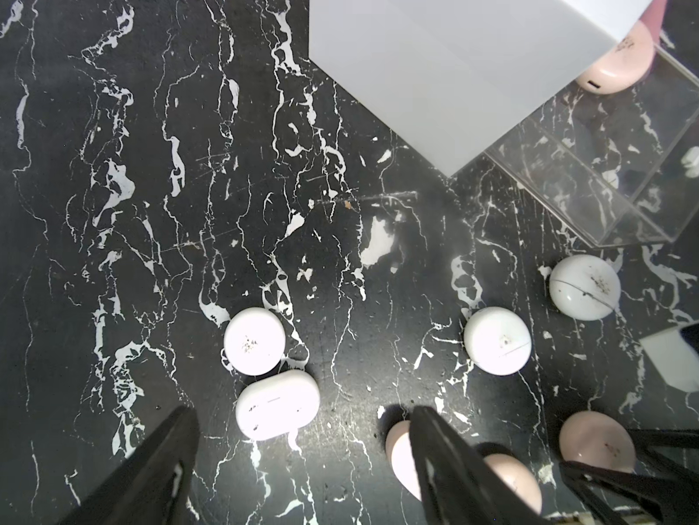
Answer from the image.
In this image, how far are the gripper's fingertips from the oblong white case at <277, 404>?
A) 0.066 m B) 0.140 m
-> B) 0.140 m
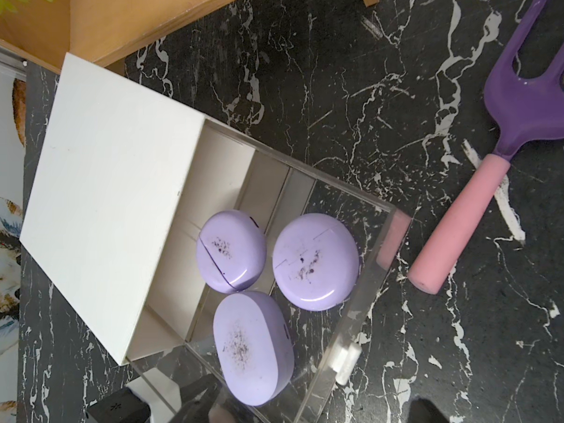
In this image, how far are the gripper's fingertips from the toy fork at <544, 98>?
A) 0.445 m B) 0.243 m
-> B) 0.243 m
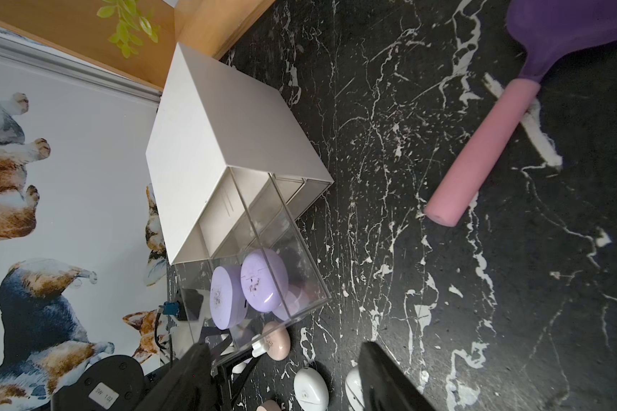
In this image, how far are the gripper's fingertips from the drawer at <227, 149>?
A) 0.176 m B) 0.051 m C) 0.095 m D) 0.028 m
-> A) 0.176 m
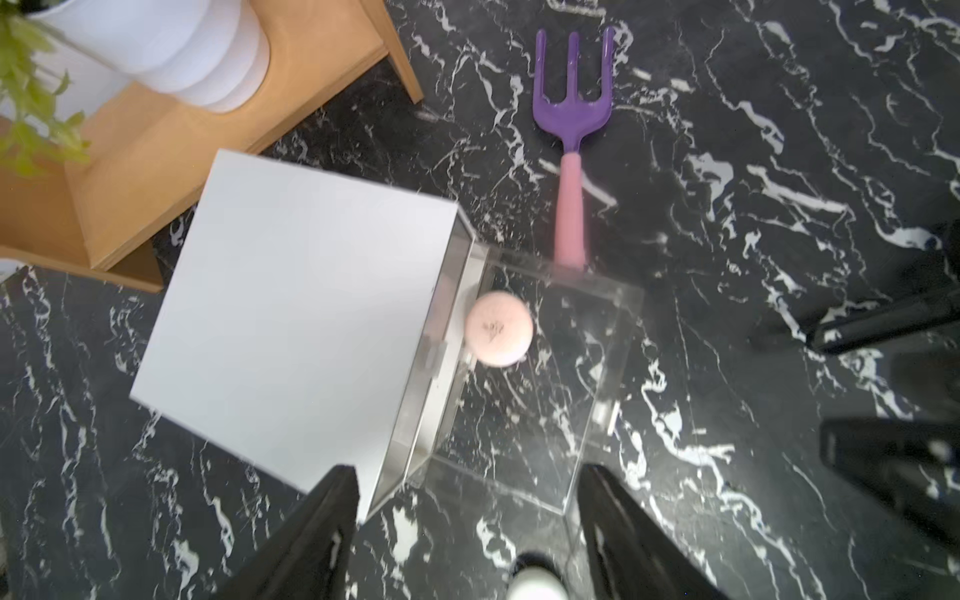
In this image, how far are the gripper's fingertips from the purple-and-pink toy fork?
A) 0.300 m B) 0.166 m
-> A) 0.300 m
